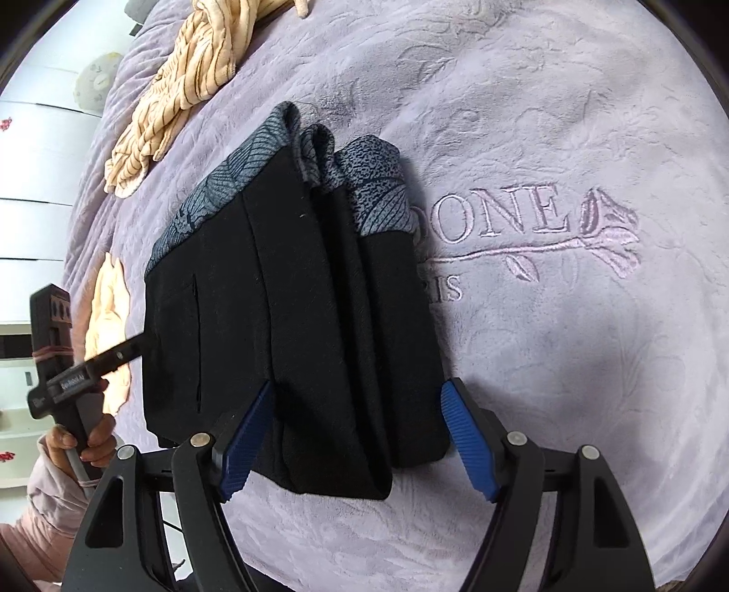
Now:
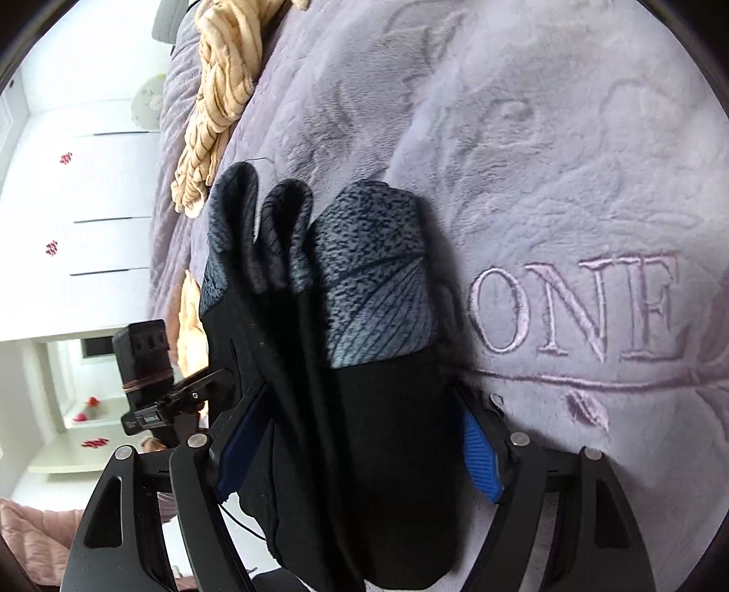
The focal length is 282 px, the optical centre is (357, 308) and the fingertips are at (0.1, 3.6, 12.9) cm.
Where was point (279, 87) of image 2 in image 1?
[278, 74]
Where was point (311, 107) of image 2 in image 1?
[329, 90]
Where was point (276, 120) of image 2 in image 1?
[276, 97]
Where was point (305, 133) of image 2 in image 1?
[318, 106]
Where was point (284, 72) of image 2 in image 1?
[284, 64]
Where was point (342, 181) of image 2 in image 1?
[343, 141]
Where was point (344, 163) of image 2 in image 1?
[342, 132]
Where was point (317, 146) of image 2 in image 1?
[323, 118]
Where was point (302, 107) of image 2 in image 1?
[320, 88]
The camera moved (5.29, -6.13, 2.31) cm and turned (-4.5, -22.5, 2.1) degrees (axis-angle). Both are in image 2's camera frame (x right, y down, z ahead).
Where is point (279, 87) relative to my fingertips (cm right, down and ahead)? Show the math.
In image 1: (278, 74)
Lens distortion: too large to triangulate
Depth by eye ≈ 17.0 cm
Right of the camera ≈ -6.3 cm
Down from the camera ≈ -18.0 cm
From the fingertips = (right, down, depth) - fingertips = (-6.3, -18.0, 17.0) - (0.1, 3.6, 12.9) = (-6.4, -21.6, 4.1) cm
Would the fingertips close on that exact spot? no
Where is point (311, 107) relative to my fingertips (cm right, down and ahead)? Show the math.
In image 1: (329, 90)
Lens distortion: significant, but it mostly cancels in the depth
Corrected for the turn = (329, 90) rotated by (4.5, 22.5, -2.1) degrees = (435, 43)
Shift in x = 435 - 311 = 124 px
Pixels from centre = 435 - 357 = 78 px
Depth = (focal length × move right - pixels from centre × move ahead) / shift = (282 × 5.29 - 78 × 2.31) / 124 = (1491.78 - 180.18) / 124 = 1311.6 / 124 = 10.6 cm
Right of the camera ≈ -2.1 cm
Down from the camera ≈ -9.4 cm
From the fingertips = (right, down, depth) - fingertips = (-2.1, -9.4, 10.6) - (0.1, 3.6, 12.9) = (-2.2, -13.0, -2.3) cm
Would the fingertips close on that exact spot? no
